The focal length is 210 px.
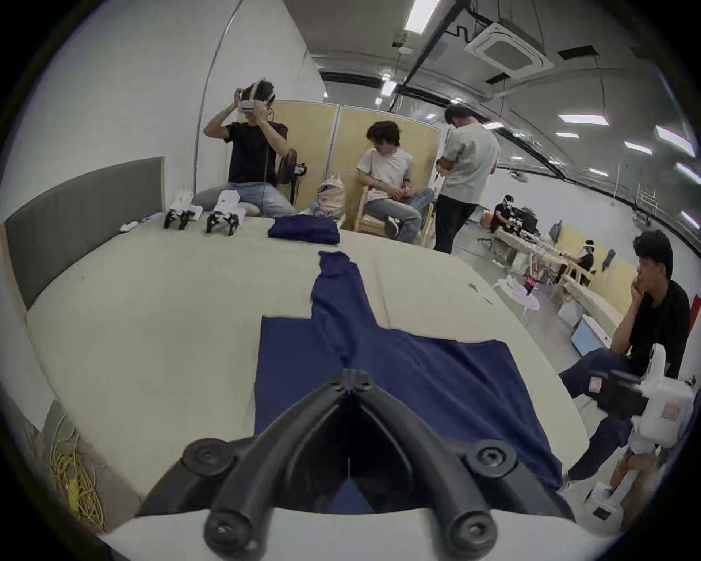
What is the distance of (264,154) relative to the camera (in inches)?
44.08

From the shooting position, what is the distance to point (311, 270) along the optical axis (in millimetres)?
665

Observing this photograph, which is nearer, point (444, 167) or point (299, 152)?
point (444, 167)

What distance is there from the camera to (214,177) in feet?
4.94

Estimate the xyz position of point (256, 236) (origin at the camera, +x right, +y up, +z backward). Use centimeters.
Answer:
(-40.6, 19.2, -82.2)

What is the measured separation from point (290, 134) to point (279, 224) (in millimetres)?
1339

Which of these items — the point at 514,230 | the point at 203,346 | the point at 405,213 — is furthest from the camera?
the point at 514,230

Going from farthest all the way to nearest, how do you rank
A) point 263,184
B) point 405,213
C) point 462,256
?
point 462,256, point 405,213, point 263,184

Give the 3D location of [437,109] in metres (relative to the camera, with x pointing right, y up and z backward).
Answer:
(2.824, 5.561, -4.780)

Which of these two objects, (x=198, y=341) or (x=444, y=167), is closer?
(x=198, y=341)

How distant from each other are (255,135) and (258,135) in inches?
0.87

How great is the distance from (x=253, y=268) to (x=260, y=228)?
405 mm

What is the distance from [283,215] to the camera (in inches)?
42.71

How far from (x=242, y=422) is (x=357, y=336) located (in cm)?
27.2

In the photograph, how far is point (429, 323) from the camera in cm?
53.6

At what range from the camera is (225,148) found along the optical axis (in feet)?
4.88

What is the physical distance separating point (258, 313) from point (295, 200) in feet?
5.55

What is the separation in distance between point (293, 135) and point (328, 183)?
0.59 metres

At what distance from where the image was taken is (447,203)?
141.2 centimetres

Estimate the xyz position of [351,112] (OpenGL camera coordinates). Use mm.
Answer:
(12, 1578, -1521)

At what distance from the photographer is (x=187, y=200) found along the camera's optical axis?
0.79 meters

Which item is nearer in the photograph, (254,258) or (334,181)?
(254,258)

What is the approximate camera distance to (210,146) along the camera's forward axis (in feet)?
4.23
